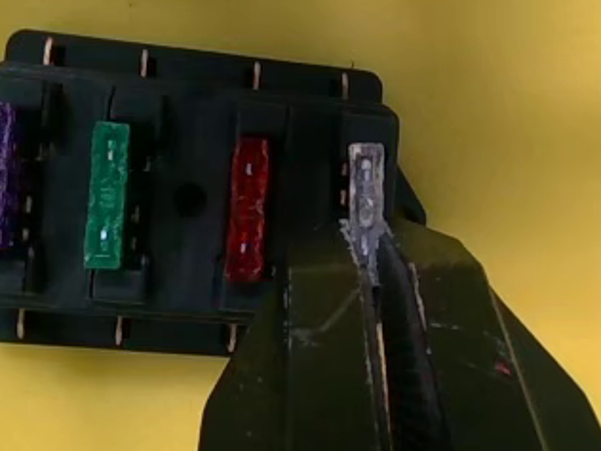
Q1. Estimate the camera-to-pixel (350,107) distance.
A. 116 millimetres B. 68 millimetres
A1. A. 116 millimetres

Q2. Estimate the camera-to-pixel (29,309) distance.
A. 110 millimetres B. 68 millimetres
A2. A. 110 millimetres

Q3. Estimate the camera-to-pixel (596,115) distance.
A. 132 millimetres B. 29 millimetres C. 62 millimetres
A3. A. 132 millimetres

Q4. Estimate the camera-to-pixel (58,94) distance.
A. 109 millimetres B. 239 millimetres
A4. A. 109 millimetres

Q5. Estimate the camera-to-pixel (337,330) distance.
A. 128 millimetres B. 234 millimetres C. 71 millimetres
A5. C. 71 millimetres

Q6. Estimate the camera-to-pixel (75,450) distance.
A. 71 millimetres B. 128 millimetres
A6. B. 128 millimetres

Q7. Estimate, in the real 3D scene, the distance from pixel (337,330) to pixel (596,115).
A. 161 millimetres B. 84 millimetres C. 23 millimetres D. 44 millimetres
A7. B. 84 millimetres

